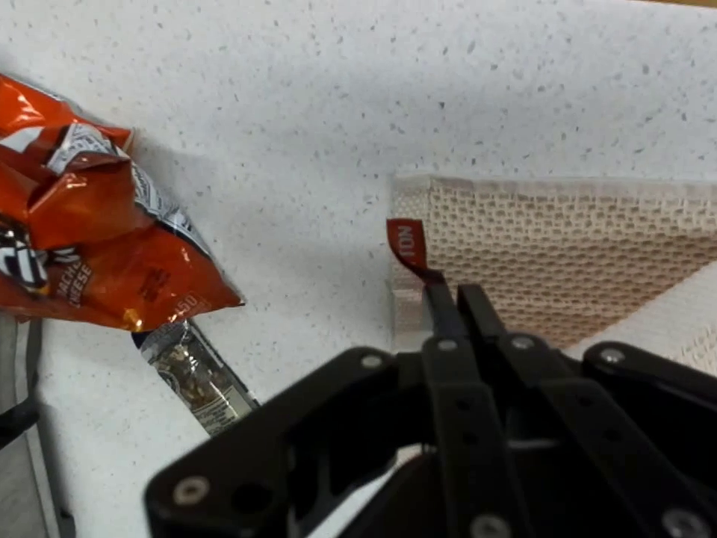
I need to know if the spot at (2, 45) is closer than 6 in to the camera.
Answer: No
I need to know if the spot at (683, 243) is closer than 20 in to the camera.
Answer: Yes
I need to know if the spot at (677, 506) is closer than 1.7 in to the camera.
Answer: No
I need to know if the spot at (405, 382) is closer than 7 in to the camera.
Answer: Yes
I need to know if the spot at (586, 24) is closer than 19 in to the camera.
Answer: Yes
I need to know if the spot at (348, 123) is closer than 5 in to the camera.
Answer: No
